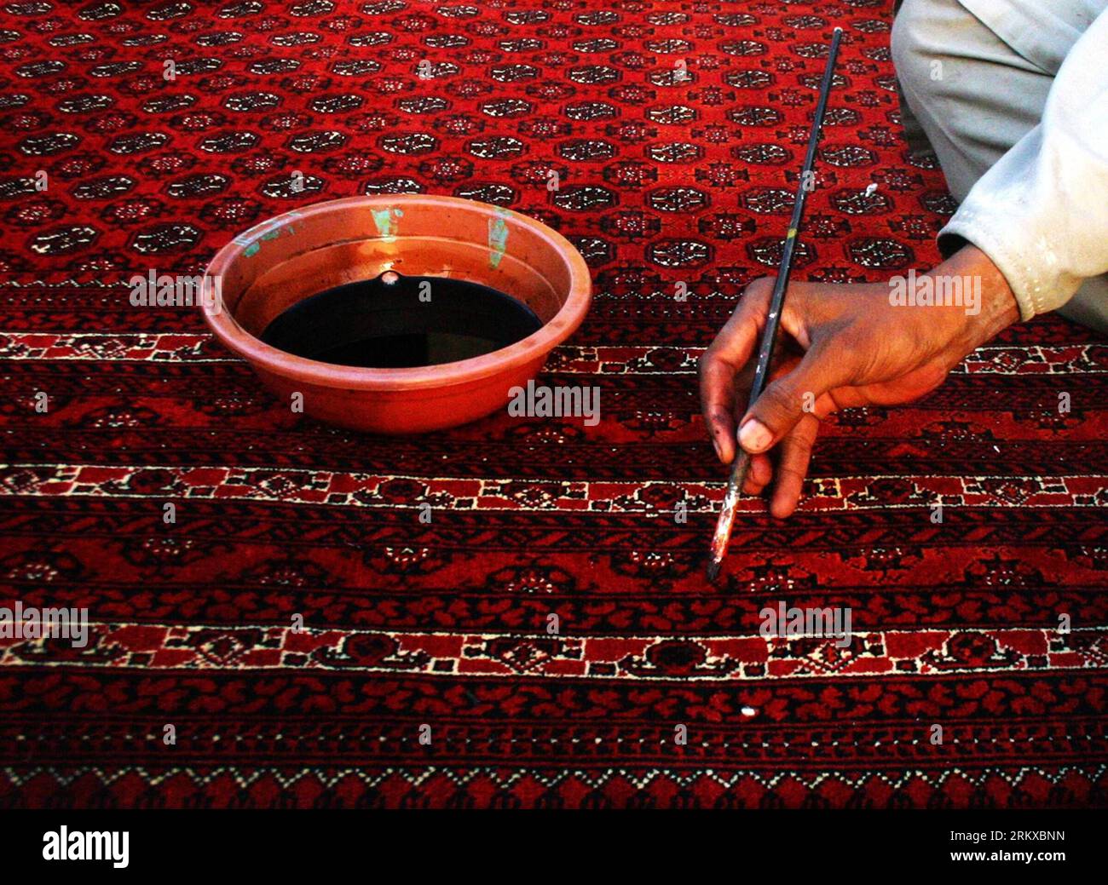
**Question:** How far is the paintbrush at (775, 316) located from the orange plastic bowl at (405, 250)? Report lengths in mm.
**Answer:** 325 millimeters.

**Question:** Which is more close to camera, pixel (30, 135) or the paintbrush?
**Answer:** The paintbrush.

**Question:** Pick the farther one: pixel (542, 433) or pixel (715, 294).
**Answer:** Pixel (715, 294).

